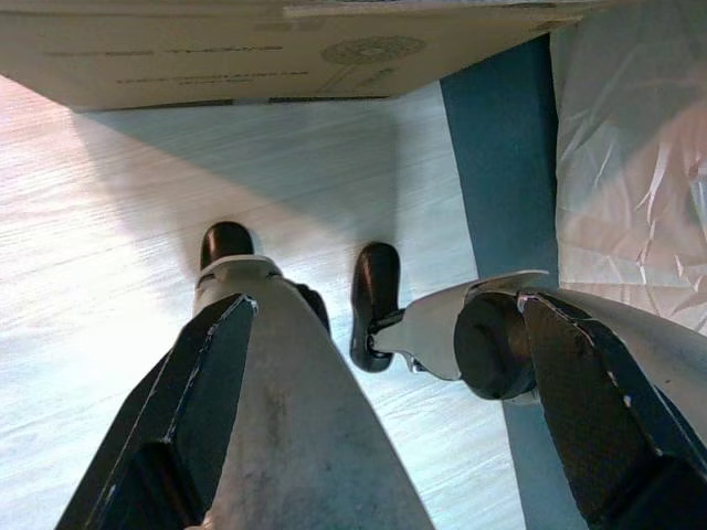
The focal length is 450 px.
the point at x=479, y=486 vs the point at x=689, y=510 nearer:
The point at x=689, y=510.
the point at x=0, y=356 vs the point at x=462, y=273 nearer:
The point at x=0, y=356.
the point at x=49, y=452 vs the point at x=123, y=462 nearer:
The point at x=123, y=462.
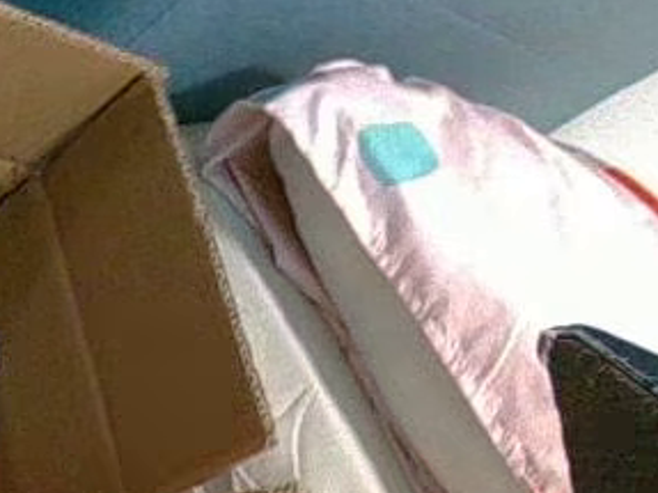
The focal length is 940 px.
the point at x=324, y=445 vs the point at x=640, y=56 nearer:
The point at x=324, y=445.
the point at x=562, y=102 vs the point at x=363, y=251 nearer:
The point at x=363, y=251.
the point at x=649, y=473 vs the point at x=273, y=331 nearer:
The point at x=649, y=473.
